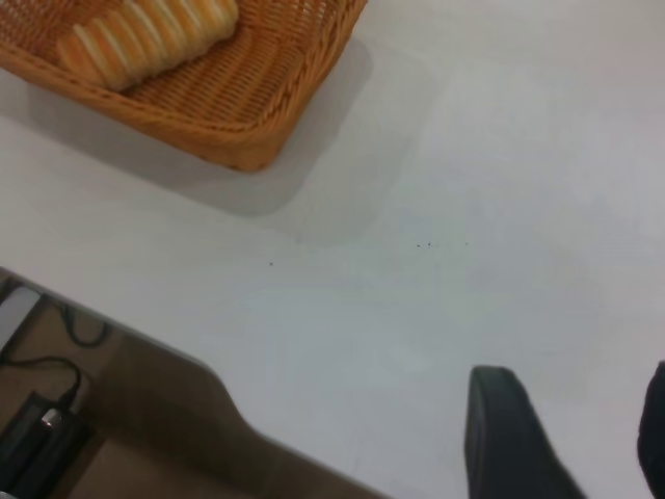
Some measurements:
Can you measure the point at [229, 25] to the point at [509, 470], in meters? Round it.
0.49 meters
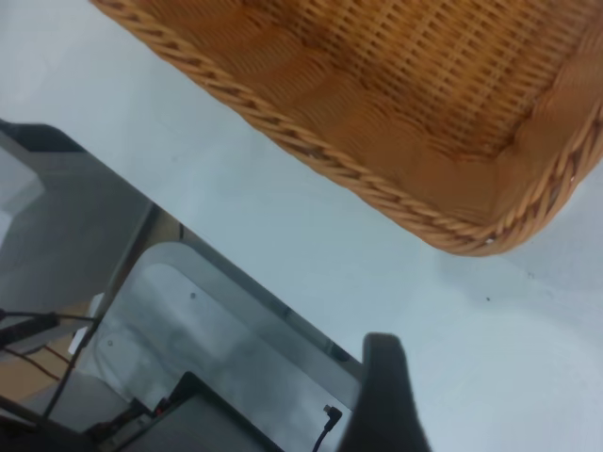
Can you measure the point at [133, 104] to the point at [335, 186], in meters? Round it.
0.16 meters
